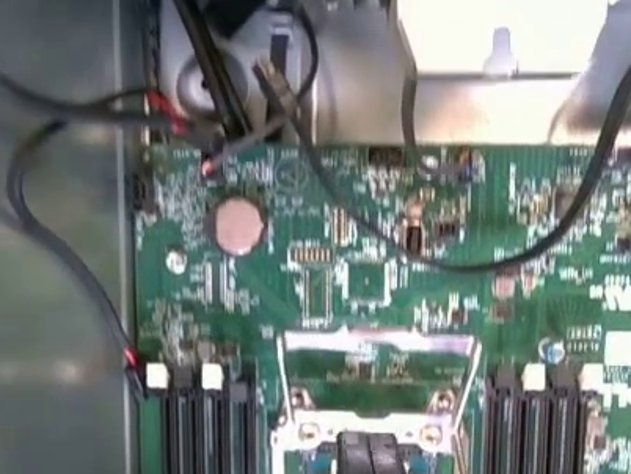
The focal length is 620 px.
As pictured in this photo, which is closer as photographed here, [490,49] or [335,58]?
[490,49]

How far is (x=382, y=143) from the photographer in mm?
245

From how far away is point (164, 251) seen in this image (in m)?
0.239

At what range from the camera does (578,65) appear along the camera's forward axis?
0.147 meters

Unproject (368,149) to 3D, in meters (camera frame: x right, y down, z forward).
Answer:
(0.020, -0.032, 0.232)

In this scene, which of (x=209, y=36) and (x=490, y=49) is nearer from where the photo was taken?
(x=490, y=49)

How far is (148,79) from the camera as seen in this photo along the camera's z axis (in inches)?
9.76

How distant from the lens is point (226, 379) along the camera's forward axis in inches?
8.83

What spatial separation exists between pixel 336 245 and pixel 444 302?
0.152 feet

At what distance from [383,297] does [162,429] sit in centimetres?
10.1

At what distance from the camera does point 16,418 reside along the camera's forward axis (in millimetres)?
158

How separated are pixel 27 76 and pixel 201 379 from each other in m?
0.116

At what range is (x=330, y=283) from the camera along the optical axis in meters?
0.235

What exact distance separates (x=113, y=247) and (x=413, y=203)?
0.366 ft

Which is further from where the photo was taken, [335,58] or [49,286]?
[335,58]

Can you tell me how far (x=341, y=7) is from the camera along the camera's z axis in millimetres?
244

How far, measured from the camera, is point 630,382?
0.752 feet

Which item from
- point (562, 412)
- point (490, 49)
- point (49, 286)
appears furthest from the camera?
point (562, 412)

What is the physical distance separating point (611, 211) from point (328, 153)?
107 millimetres

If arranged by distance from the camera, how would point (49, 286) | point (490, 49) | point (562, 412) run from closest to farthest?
point (490, 49), point (49, 286), point (562, 412)

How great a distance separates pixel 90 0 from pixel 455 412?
0.196 meters

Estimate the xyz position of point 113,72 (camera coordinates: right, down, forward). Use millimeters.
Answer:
(-73, -59, 227)

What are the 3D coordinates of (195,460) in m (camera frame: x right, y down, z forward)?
(-0.047, 0.088, 0.237)
